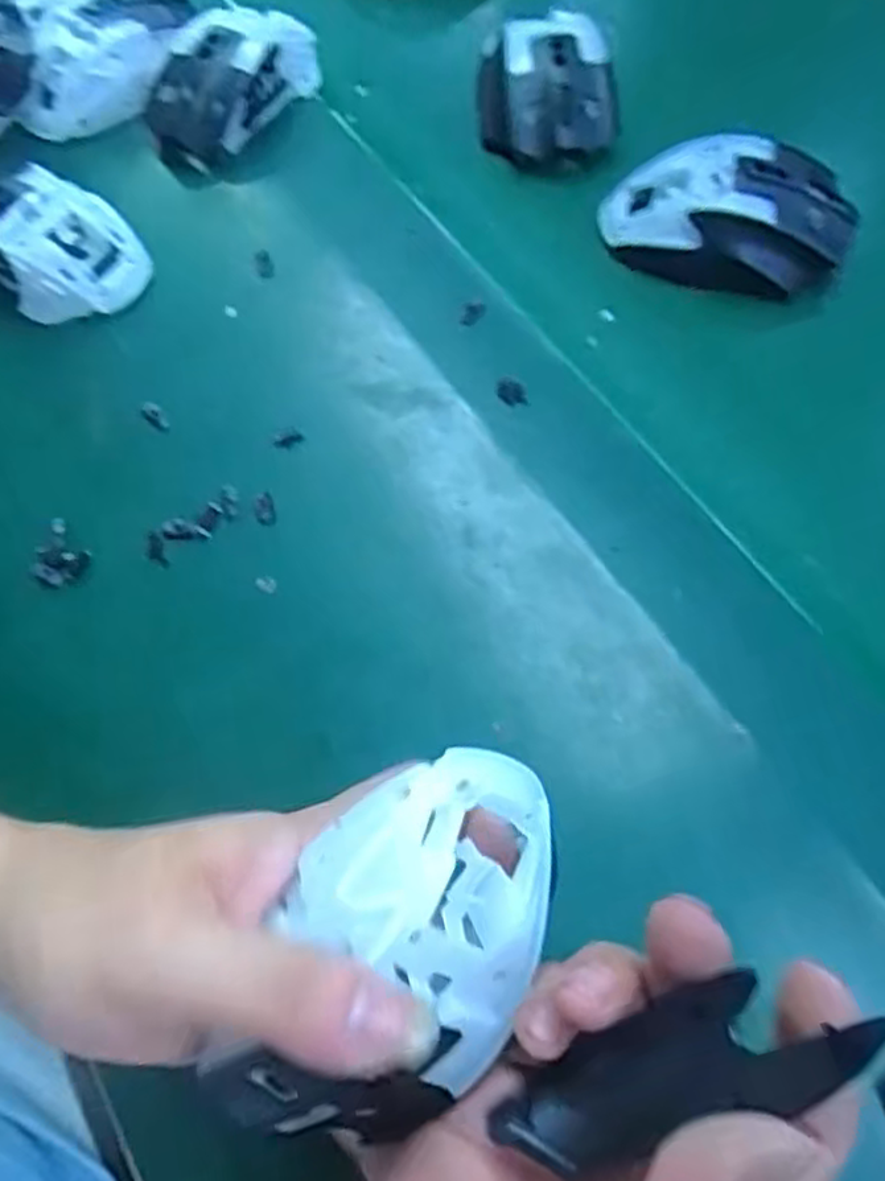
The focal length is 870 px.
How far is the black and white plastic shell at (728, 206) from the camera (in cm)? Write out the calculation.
Endpoints: (599, 204), (853, 242)
Actual size ≈ 12.4 cm
Size in pixels = sqrt((853 - 599)^2 + (242 - 204)^2) = 257 px
Distance = focal length * actual size / size in pixels = 870 * 12.4 / 257 = 42.0 cm
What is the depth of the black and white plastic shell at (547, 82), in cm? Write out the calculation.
Endpoints: (551, 9), (551, 173)
Actual size ≈ 8.7 cm
Size in pixels = 173 - 9 = 164 px
Distance = focal length * actual size / size in pixels = 870 * 8.7 / 164 = 46.2 cm
